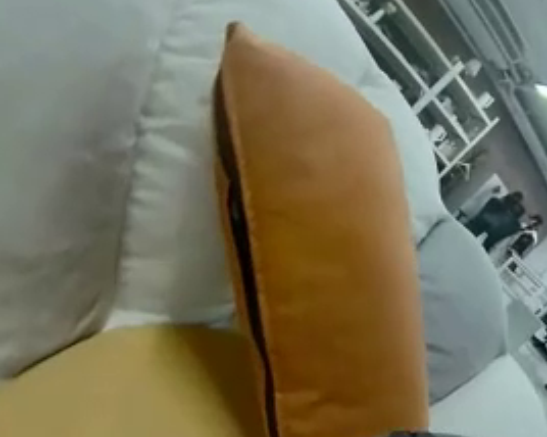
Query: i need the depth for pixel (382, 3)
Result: 10.5 ft
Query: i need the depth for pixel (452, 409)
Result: 0.9 ft
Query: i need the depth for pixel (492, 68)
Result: 11.8 ft
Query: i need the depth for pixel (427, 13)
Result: 11.5 ft
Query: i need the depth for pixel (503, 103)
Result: 12.6 ft
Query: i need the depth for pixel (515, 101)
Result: 11.8 ft
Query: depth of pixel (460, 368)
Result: 1.0 ft
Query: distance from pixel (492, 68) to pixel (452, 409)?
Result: 16.4 ft
